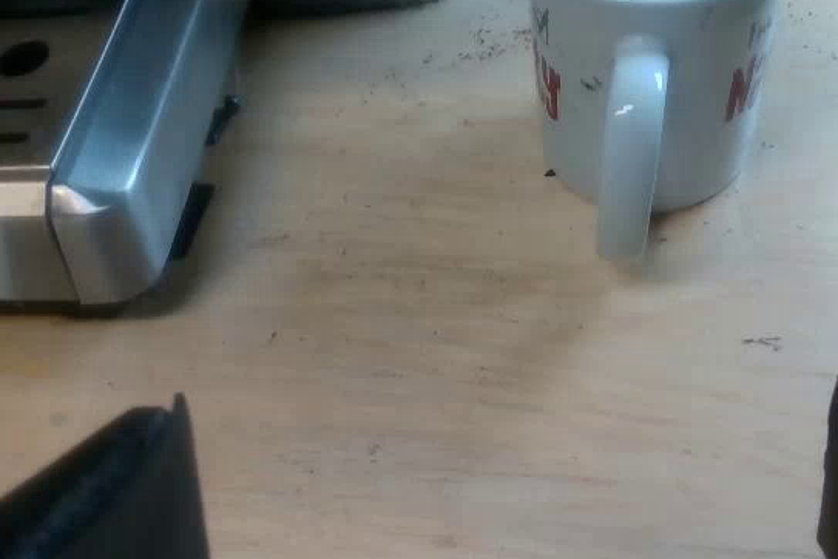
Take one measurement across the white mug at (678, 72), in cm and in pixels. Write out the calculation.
Physical size ≈ 7.4 cm
Edges: (536, 72), (763, 72)
Apparent size = 763 - 536 = 227 px
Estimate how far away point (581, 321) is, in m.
0.315
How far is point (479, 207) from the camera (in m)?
0.349
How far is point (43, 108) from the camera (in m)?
0.313
